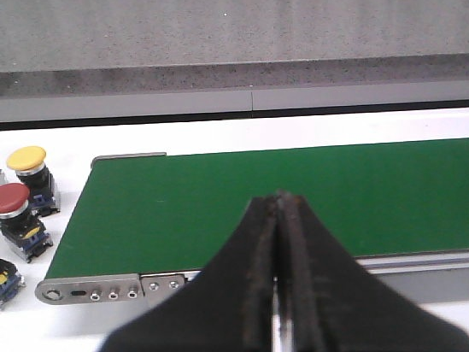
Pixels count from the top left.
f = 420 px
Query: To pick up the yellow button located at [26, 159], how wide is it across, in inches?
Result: 1.4 in.
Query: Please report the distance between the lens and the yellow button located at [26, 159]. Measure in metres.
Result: 0.445 m.
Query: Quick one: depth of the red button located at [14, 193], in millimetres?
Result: 402 mm.
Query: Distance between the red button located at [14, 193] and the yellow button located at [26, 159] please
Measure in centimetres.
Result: 5.4 cm.
